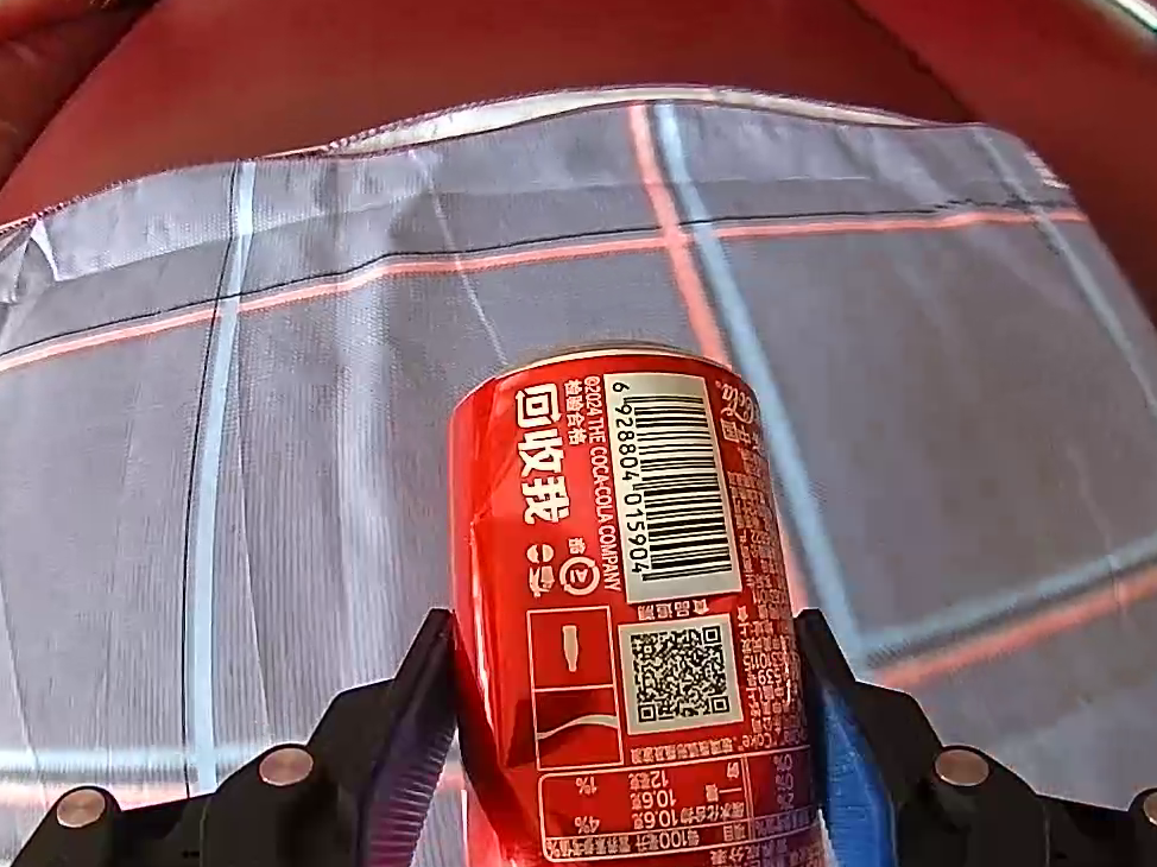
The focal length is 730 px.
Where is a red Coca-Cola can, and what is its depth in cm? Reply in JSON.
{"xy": [630, 679], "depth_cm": 9.1}
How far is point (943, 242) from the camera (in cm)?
26.5
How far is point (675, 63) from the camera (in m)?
0.417
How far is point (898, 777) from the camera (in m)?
0.073
